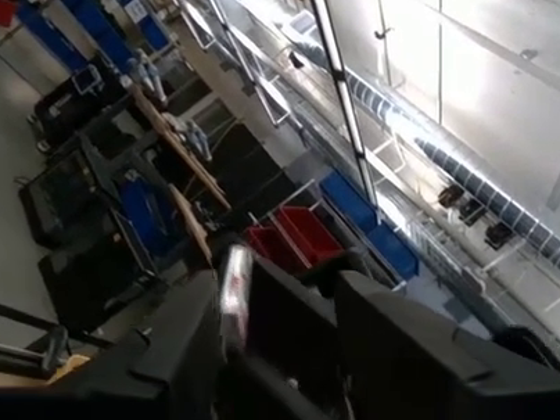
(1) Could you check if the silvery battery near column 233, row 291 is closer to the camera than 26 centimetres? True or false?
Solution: True
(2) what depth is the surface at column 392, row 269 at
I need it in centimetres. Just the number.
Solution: 365.9
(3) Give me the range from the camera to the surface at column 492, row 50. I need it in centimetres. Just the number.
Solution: 281.2
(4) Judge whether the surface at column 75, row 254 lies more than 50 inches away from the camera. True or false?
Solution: True
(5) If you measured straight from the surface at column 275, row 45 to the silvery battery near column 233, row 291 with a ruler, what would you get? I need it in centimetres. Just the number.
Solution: 537.0
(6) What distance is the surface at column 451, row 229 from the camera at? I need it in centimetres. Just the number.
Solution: 407.8
